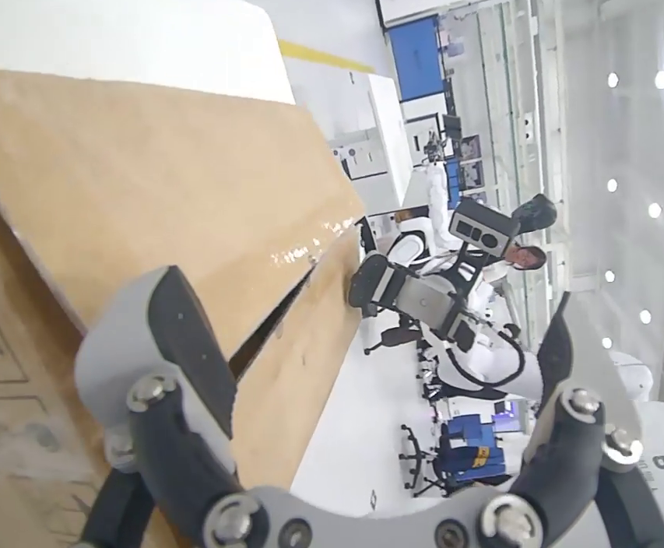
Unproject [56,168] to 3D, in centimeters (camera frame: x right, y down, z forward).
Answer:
(-9.2, -3.5, 13.0)

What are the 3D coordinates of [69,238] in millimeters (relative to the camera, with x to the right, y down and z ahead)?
(-85, -12, 128)

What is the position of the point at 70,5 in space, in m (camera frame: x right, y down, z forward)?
(-0.223, -0.227, 0.321)

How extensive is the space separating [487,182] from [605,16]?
2954 mm

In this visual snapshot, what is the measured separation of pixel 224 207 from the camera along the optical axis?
20.6 cm

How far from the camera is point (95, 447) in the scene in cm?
13.3

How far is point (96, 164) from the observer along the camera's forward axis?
0.474 ft

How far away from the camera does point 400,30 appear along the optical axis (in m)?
5.759

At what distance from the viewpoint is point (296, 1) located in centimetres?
275.8

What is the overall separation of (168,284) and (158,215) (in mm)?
74

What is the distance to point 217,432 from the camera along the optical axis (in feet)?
0.276

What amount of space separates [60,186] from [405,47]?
686.1 cm

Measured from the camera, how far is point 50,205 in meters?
0.126

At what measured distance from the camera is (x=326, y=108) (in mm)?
3030

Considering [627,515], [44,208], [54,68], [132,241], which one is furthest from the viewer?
[54,68]

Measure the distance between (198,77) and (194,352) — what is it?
480mm

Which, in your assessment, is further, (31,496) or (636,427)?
(31,496)

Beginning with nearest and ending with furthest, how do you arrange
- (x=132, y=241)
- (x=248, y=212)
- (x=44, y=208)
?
(x=44, y=208), (x=132, y=241), (x=248, y=212)

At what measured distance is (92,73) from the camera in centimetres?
33.5

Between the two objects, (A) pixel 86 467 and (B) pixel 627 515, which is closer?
(B) pixel 627 515

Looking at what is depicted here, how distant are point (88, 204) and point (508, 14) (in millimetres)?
7271

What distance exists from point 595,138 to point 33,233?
7242 millimetres

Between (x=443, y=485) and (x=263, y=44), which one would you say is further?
(x=443, y=485)
